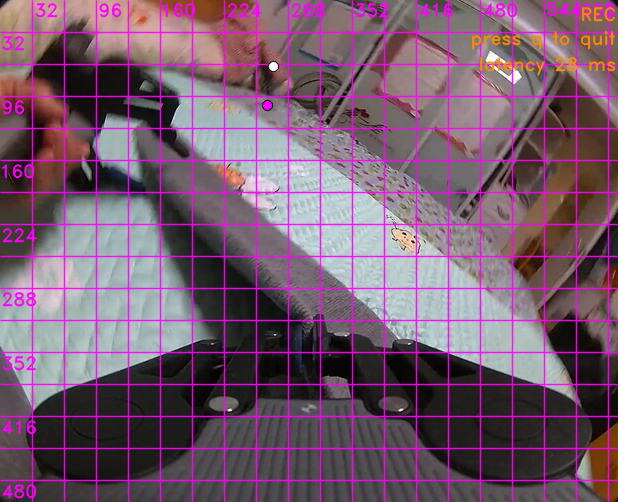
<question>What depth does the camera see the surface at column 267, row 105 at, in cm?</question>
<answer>100.8</answer>
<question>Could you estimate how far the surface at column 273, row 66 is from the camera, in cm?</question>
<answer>115.8</answer>
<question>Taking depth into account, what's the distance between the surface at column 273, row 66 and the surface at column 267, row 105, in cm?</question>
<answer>34.9</answer>
